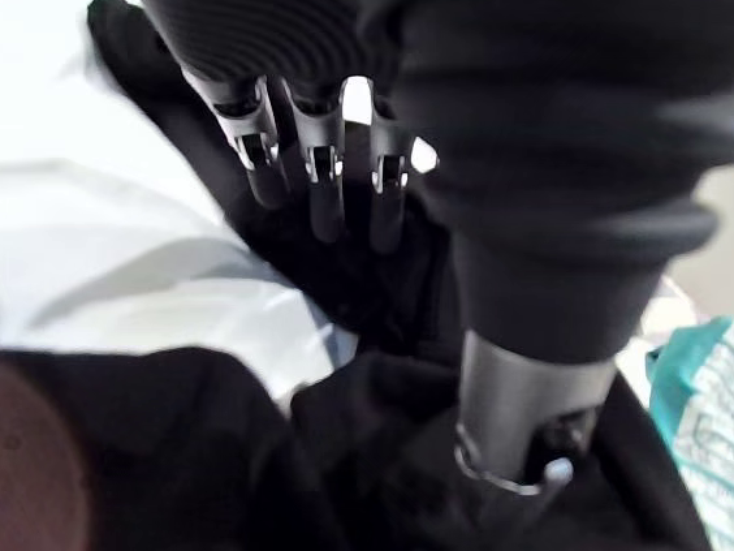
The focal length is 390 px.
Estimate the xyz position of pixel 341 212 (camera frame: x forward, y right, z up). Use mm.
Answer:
(161, -10, 26)

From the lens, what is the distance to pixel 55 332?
0.492 feet

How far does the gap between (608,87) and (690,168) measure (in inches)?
0.67

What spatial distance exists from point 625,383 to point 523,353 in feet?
0.113

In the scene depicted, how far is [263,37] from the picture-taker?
7.1 centimetres

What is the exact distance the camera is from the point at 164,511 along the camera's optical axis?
8.4 centimetres

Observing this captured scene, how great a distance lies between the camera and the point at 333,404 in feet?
0.322

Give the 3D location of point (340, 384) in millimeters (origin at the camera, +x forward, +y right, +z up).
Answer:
(103, -7, -28)

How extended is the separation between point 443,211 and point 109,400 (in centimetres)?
9.1

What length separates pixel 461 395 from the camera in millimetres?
77

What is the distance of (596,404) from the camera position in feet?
0.227

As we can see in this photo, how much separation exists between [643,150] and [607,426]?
5.7 centimetres

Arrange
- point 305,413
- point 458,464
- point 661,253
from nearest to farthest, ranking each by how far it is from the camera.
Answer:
point 661,253
point 458,464
point 305,413

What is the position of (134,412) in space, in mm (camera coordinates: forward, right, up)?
(96, -56, -33)

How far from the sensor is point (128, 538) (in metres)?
0.080

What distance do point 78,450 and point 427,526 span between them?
0.076 meters

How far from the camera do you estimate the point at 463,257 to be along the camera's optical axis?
6.6 centimetres

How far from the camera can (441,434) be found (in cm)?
8.2

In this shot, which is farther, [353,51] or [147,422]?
[147,422]

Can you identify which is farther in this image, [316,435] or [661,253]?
[316,435]

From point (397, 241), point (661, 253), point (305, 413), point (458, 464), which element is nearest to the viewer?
point (661, 253)

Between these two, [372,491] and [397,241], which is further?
[397,241]

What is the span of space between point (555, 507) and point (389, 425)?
35mm
